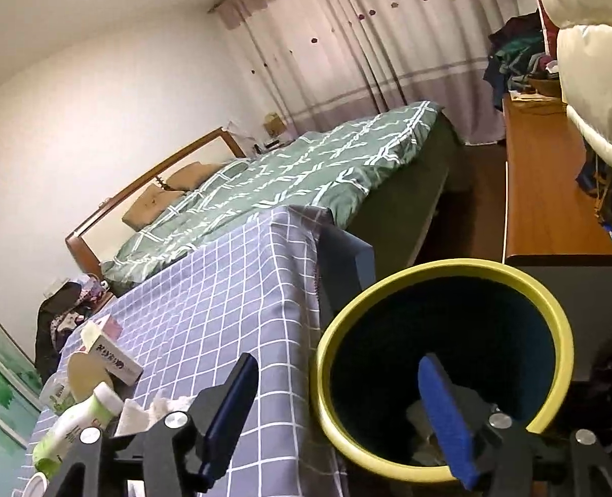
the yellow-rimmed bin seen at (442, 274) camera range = 0.32 m
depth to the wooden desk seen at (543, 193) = 0.53 m
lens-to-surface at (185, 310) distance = 0.41 m
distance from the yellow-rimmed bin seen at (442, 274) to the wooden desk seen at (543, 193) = 0.46 m
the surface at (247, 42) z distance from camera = 2.96 m
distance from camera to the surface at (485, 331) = 0.31 m
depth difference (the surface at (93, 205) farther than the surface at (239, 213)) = 0.77 m
